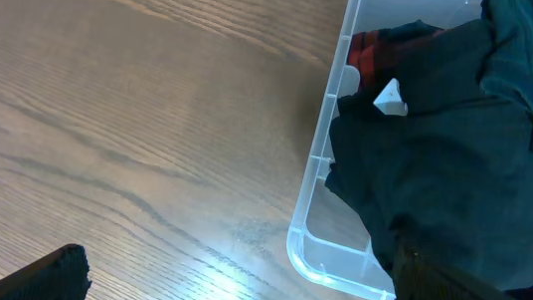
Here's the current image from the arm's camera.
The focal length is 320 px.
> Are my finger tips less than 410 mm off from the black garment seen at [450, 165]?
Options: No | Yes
Yes
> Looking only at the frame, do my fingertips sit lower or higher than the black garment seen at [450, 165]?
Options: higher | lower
lower
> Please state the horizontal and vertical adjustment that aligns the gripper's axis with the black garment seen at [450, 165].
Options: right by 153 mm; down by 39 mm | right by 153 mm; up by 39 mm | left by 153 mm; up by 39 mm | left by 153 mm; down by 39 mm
right by 153 mm; down by 39 mm
